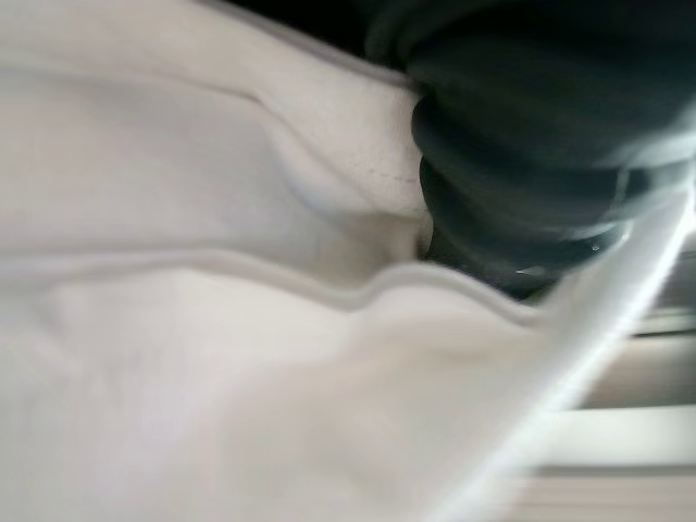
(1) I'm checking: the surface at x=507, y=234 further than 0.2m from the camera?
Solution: no
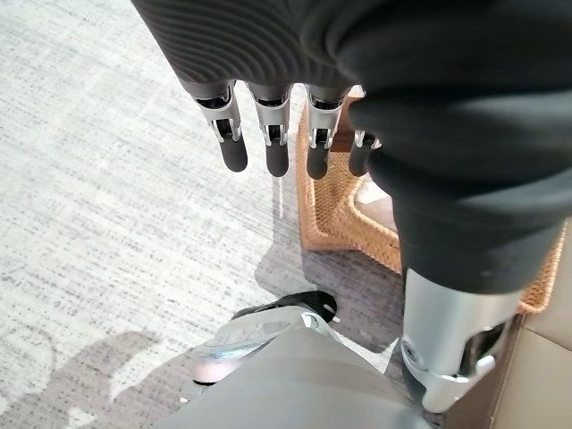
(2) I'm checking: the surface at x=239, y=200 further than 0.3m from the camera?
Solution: yes
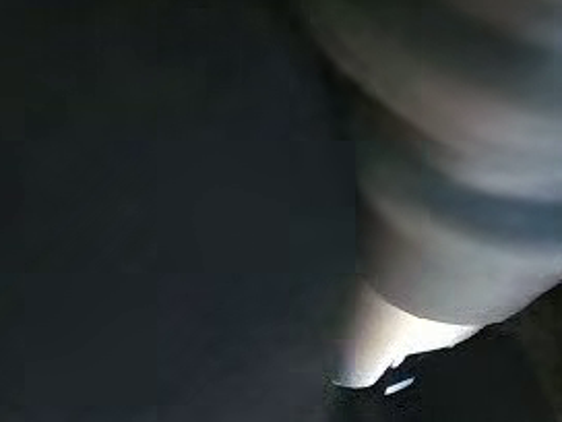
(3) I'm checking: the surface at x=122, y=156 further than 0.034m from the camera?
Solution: yes
